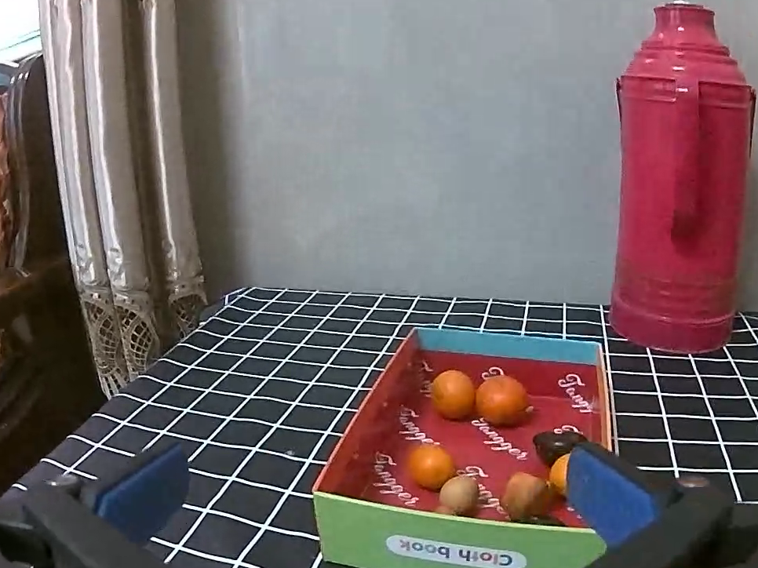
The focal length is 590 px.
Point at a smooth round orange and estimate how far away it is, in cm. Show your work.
Location: (453, 387)
Edges: (452, 369), (452, 419)
Size in pixels = 419 - 369 = 50 px
Actual size ≈ 4.0 cm
Depth = focal length · actual size / size in pixels = 590 · 4.0 / 50 = 47.2 cm
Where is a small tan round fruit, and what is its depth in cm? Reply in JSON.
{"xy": [462, 493], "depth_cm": 35.6}
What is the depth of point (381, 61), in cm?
68.8
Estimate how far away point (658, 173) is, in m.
0.507
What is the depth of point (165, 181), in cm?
72.3
